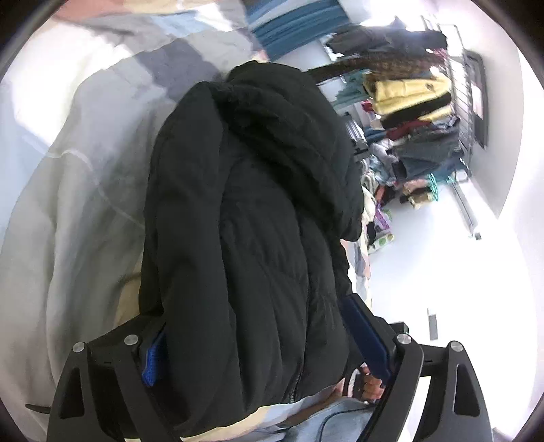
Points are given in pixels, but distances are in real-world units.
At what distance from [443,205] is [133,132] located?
2802 mm

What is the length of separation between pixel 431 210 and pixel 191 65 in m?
2.642

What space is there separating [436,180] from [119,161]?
2507 millimetres

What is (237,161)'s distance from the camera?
265 mm

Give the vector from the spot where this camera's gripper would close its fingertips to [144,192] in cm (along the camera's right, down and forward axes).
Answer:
(-12.3, -7.9, 4.8)

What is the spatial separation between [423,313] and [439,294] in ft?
0.845

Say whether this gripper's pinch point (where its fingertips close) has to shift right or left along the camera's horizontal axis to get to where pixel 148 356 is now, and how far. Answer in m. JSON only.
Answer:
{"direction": "left", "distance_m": 0.044}

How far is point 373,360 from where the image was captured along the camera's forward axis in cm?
6.8

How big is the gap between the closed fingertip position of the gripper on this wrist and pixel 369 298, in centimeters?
117.9

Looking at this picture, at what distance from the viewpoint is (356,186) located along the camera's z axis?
413 mm

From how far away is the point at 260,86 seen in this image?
24.0cm

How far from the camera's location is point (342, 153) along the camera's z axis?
0.345 meters

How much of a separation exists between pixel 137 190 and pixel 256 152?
0.609ft

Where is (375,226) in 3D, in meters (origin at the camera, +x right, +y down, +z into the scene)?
(1.174, -0.111, 2.110)

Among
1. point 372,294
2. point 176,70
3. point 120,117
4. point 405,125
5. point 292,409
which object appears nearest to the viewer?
point 120,117

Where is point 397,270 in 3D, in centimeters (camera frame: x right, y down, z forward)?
(136.6, 35.9, 190.1)

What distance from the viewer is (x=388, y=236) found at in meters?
2.073

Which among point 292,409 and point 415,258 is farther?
point 415,258

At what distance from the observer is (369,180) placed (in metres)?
2.061

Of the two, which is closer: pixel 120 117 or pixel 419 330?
pixel 120 117

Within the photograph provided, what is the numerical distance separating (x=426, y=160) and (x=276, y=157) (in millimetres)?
1816

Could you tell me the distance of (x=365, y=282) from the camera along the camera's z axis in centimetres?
108.0

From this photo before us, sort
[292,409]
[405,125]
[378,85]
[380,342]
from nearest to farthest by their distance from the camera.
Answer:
[380,342] → [292,409] → [378,85] → [405,125]

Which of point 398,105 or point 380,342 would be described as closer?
point 380,342

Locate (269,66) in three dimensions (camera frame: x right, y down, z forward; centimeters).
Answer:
(0.1, -27.6, 25.6)

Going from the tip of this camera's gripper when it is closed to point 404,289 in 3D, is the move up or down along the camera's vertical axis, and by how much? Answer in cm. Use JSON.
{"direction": "down", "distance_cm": 50.1}

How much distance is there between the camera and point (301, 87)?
0.269 metres
